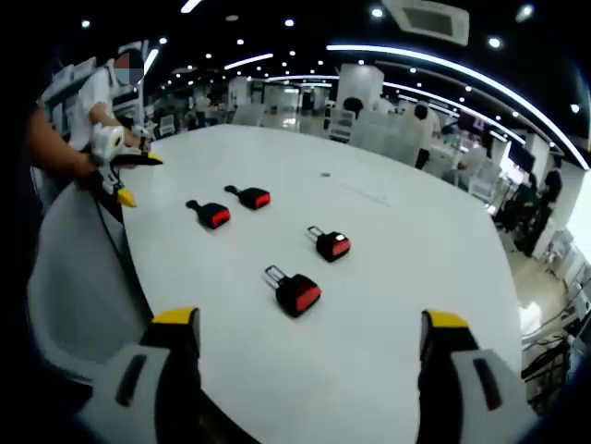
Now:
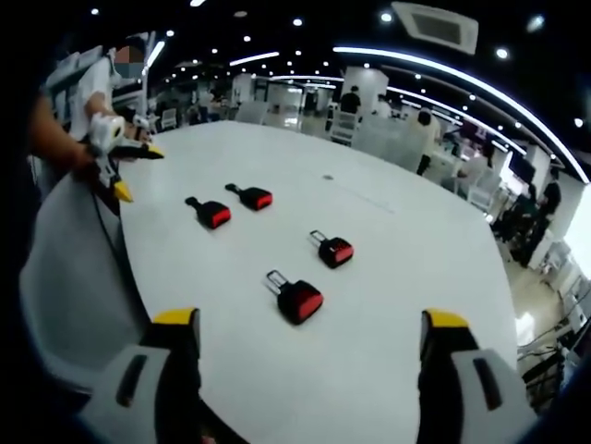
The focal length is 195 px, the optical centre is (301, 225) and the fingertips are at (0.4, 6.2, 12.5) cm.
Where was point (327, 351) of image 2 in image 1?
[326, 341]
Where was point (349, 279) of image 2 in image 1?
[347, 273]
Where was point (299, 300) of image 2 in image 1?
[297, 293]
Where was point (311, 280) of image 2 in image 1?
[309, 274]
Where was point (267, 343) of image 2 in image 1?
[267, 336]
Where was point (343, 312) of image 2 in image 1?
[342, 305]
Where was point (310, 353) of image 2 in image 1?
[310, 345]
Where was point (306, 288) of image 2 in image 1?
[303, 281]
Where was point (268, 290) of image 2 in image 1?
[266, 285]
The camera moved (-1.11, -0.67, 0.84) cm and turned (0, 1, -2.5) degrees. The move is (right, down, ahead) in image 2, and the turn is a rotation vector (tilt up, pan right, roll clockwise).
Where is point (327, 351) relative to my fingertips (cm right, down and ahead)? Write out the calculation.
In image 1: (326, 341)
Lens distortion: too large to triangulate
Depth by eye ≈ 20.2 cm
Right of the camera ≈ 3.2 cm
Down from the camera ≈ 15.4 cm
Offset = (right, down, depth) - fingertips = (3.2, 15.4, 20.2) - (0.4, 6.2, 12.5) = (2.8, 9.2, 7.7) cm
Between the fingers? no
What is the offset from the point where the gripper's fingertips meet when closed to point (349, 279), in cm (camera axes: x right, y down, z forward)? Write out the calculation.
In image 1: (347, 273)
Lens distortion: small
Corrected for the turn = (347, 273) rotated by (0, -1, 2.5) degrees = (341, 275)
Shift in x = 341 - 349 = -8 px, too small to triangulate
Depth by eye ≈ 30.3 cm
Right of the camera ≈ 7.8 cm
Down from the camera ≈ 8.9 cm
Offset = (right, down, depth) - fingertips = (7.8, 8.9, 30.3) - (0.4, 6.2, 12.5) = (7.4, 2.7, 17.8) cm
Between the fingers? no
